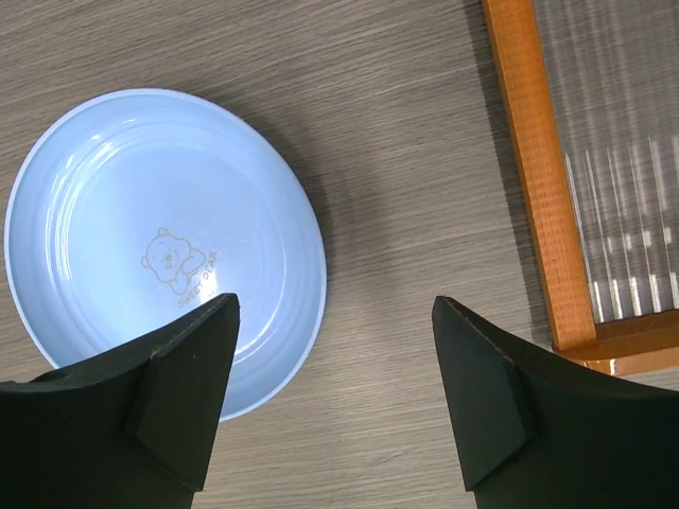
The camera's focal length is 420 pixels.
Q1. If I'm looking through this camera, how far away is the point at (261,69)? A rough figure will do. Tell me briefly.
A1. The point at (261,69) is at a depth of 24 cm.

Q2. I want to know how far the table at (393,191) is from the camera. A rough figure will do. Tell me briefly.
A2. Relative to the camera, the table at (393,191) sits at a depth of 24 cm.

Q3. How distant is the point at (307,365) from the table at (393,191)? A rough figure will do. Tell me briefly.
A3. Taking depth into account, the table at (393,191) and the point at (307,365) are 12 cm apart.

Q4. How far off is the point at (424,480) from whoever took this picture? A rough figure will do. Tell me briefly.
A4. Measured from the camera, the point at (424,480) is 27 cm away.

